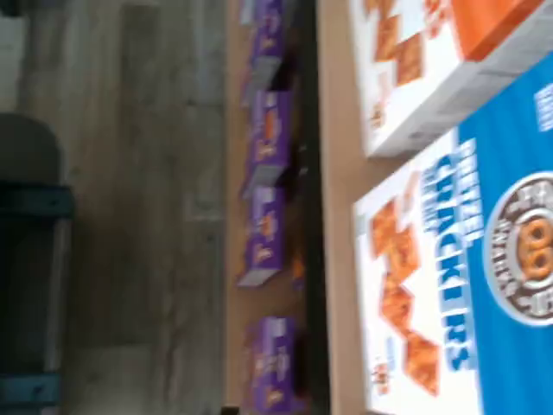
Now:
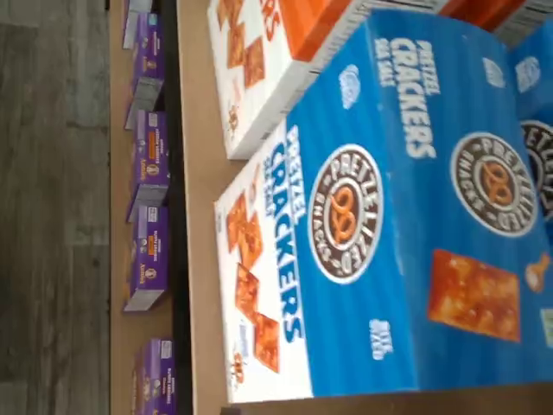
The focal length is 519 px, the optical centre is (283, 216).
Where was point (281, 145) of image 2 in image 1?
[448, 157]
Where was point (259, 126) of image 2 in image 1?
[410, 126]
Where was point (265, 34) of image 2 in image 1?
[427, 29]
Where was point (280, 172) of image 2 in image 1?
[447, 187]
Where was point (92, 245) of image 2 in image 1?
[207, 220]
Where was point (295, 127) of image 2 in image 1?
[471, 140]
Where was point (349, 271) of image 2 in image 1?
[543, 313]
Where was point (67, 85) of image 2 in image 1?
[187, 63]
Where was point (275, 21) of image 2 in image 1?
[441, 17]
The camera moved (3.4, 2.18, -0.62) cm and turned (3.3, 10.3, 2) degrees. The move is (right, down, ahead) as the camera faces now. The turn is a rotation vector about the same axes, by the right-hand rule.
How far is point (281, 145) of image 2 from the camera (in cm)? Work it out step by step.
Same point in image 1: (448, 157)
Lens distortion: small
With the camera's turn undone = (448, 157) rotated by (-3.3, -10.3, -2) degrees = (348, 185)
Shift in x = 348 − 281 = 67 px
Pixels from centre = 348 − 283 = 65 px
Depth = (focal length × move right − pixels from centre × move ahead) ÷ shift = (519 × 3.4 − 65 × (-0.62)) ÷ 67 = (1764.6 − (-40.3)) ÷ 67 = 1804.9 ÷ 67 = 26.9 cm
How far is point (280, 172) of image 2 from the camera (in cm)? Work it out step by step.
Same point in image 1: (447, 187)
Lens distortion: small
With the camera's turn undone = (447, 187) rotated by (-3.3, -10.3, -2) degrees = (348, 214)
Shift in x = 348 − 280 = 68 px
Pixels from centre = 348 − 283 = 65 px
Depth = (focal length × move right − pixels from centre × move ahead) ÷ shift = (519 × 3.4 − 65 × (-0.62)) ÷ 68 = (1764.6 − (-40.3)) ÷ 68 = 1804.9 ÷ 68 = 26.5 cm
